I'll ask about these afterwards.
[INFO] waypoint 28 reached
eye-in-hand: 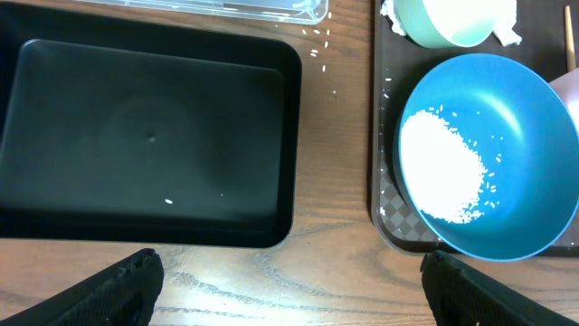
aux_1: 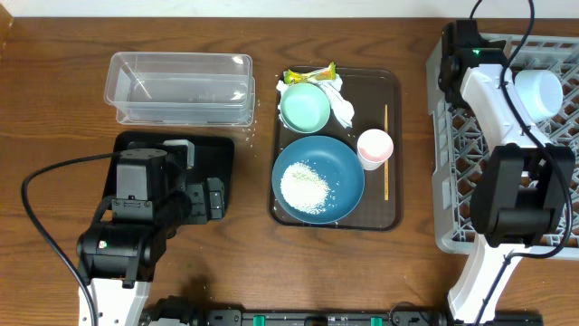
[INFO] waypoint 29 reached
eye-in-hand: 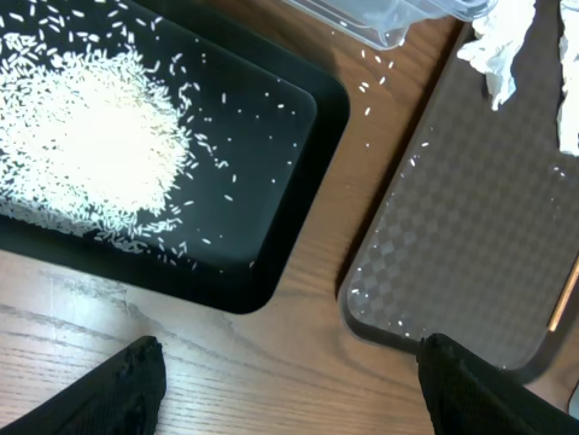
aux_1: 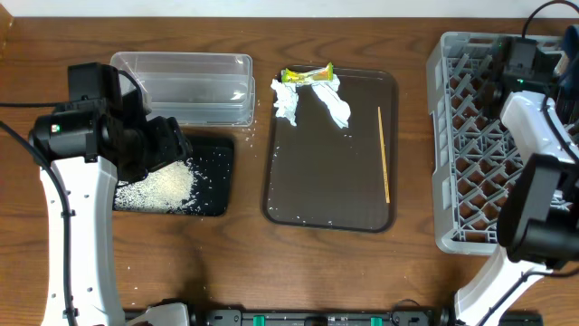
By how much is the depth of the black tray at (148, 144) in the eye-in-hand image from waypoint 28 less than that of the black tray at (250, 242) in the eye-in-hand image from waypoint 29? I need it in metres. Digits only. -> 0.050
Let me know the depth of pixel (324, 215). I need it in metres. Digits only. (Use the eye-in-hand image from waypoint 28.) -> 0.294
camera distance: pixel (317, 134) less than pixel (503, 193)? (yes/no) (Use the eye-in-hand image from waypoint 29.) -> Yes.
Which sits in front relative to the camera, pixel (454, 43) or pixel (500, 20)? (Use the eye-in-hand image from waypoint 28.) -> pixel (454, 43)
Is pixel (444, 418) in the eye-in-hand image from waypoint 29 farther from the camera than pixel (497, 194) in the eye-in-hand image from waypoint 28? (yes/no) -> No.
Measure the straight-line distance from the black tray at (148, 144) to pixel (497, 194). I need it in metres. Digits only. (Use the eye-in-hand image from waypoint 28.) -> 0.368
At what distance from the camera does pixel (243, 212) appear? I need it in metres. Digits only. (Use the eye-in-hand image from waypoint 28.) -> 0.278
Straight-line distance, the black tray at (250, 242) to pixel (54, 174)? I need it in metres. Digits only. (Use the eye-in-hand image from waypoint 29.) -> 0.149
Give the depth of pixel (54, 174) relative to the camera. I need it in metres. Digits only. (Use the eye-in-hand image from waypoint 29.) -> 0.268
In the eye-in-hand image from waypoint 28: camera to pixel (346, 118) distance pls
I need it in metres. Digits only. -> 0.310
